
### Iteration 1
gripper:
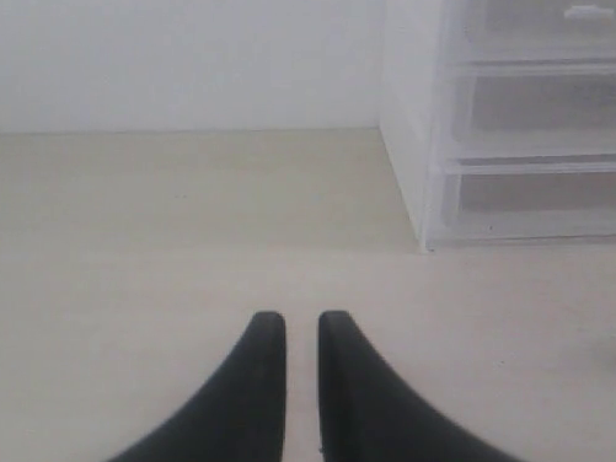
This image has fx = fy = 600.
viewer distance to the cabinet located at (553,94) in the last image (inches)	16.5

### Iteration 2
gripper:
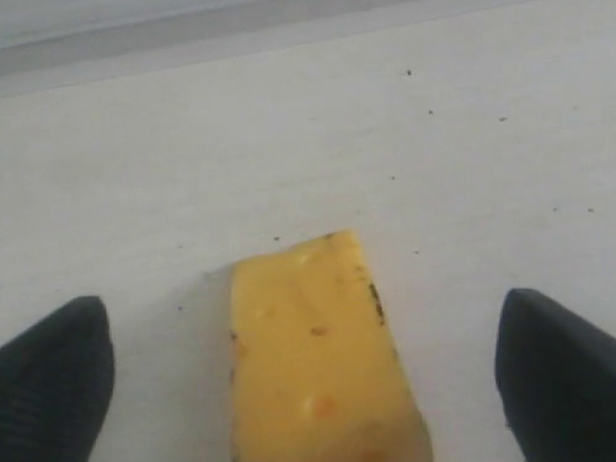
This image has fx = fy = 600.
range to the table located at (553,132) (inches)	6.6
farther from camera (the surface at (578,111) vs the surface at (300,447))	surface at (578,111)
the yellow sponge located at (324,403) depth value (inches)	3.9
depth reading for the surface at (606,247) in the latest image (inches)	6.0
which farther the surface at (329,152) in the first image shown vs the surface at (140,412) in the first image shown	surface at (329,152) in the first image shown
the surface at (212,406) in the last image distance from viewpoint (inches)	5.6
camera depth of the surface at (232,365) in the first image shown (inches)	3.6
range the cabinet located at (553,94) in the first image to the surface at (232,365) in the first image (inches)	15.3
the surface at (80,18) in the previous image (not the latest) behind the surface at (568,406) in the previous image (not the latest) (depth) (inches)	10.1
